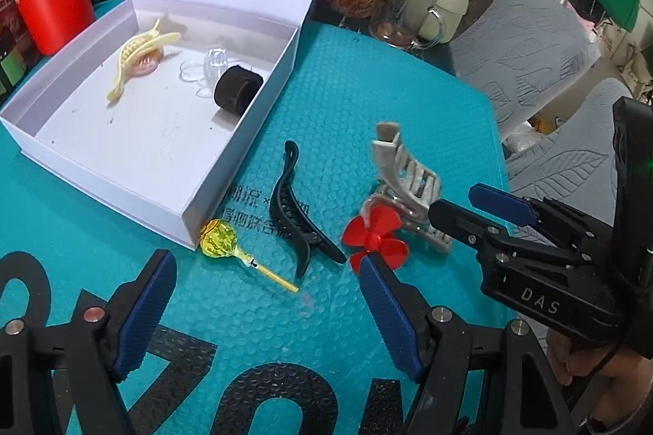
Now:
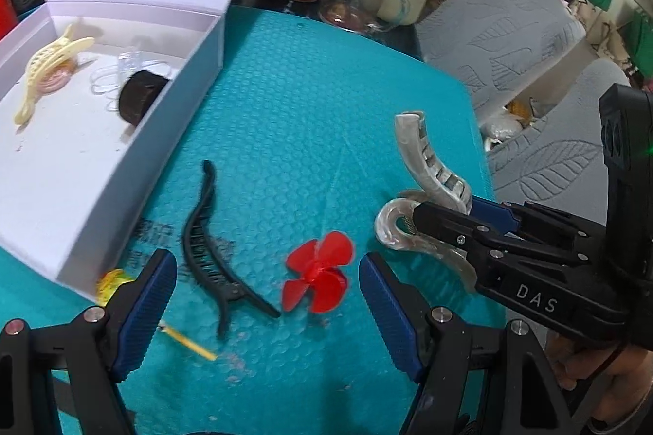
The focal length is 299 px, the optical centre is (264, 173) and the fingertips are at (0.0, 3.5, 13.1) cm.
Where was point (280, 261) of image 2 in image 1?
[344, 222]
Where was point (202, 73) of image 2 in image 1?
[283, 73]
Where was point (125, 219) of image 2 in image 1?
[222, 184]
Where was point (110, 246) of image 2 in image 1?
[210, 204]
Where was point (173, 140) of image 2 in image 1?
[259, 125]
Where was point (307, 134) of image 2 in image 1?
[364, 129]
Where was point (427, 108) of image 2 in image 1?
[457, 118]
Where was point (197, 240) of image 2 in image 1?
[285, 199]
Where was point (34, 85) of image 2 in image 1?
[126, 68]
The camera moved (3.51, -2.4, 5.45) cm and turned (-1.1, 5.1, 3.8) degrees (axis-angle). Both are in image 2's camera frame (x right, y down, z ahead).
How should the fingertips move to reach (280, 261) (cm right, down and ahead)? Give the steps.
In image 1: (344, 222)
Lens distortion: small
Without the rotation = (344, 222) rotated by (1.1, -5.1, -3.8) degrees = (319, 211)
Shift in y = 211 - 261 = -50 px
Pixels from centre = 211 - 173 = 38 px
Depth = (focal length * move down - pixels from centre * move ahead) / shift = (299 * (-2.4) - 38 * 5.45) / (-50) = (-717.6 - 207.1) / (-50) = -924.7 / (-50) = 18.5 cm
Right of the camera ~ 1.0 cm
Down from the camera ~ 5.6 cm
From the fingertips = (right, down, depth) - fingertips = (1.0, 5.6, 18.5) - (0.0, 3.5, 13.1) = (1.0, 2.1, 5.4) cm
Would the fingertips close on that exact spot? no
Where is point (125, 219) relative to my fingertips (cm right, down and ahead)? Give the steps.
In image 1: (222, 184)
Lens distortion: too large to triangulate
Depth ~ 16.4 cm
Right of the camera ~ -8.3 cm
Down from the camera ~ 2.8 cm
From the fingertips = (right, down, depth) - fingertips = (-8.3, 2.8, 16.4) - (0.0, 3.5, 13.1) = (-8.3, -0.7, 3.3) cm
Would the fingertips close on that exact spot? no
